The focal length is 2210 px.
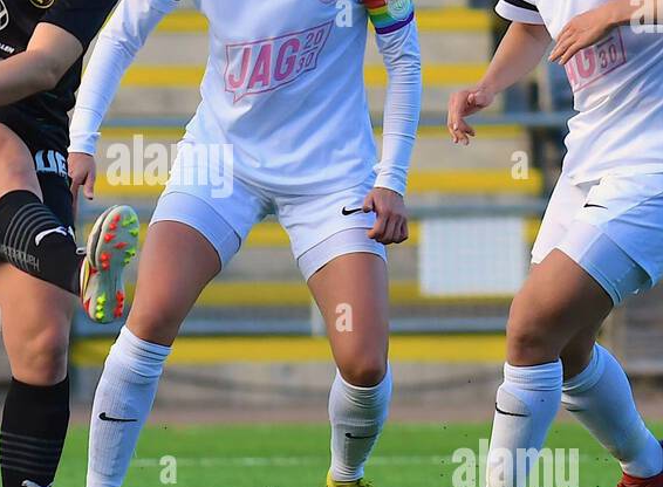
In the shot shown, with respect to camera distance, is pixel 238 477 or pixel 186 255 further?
pixel 238 477

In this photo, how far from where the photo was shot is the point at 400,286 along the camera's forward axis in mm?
13546

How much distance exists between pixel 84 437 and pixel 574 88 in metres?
5.60

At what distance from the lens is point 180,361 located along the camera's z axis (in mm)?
13165

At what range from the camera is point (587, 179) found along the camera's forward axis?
5.88 metres

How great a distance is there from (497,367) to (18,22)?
25.6ft

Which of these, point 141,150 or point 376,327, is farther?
point 141,150

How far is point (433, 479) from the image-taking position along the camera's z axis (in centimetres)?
892

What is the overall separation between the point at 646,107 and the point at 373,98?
8.73m

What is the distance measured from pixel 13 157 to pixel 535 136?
353 inches

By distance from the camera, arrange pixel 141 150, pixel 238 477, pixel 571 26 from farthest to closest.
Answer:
1. pixel 141 150
2. pixel 238 477
3. pixel 571 26

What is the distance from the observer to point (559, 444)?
10.6 meters

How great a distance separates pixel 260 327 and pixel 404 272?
1.07m

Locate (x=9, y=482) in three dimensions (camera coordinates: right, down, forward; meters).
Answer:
(-0.79, 0.59, 5.41)

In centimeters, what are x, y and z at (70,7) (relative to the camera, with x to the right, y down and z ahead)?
(-64, -58, 541)

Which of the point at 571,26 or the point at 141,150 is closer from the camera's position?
the point at 571,26

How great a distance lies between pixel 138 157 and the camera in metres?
13.4

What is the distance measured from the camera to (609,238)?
5.65m

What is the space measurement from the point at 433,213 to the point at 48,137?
7.69m

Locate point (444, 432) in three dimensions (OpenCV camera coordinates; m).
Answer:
(0.59, 0.99, 11.59)

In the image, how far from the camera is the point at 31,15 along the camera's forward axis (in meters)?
5.52

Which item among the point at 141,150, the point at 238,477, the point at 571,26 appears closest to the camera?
the point at 571,26

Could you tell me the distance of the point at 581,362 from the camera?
6050 mm
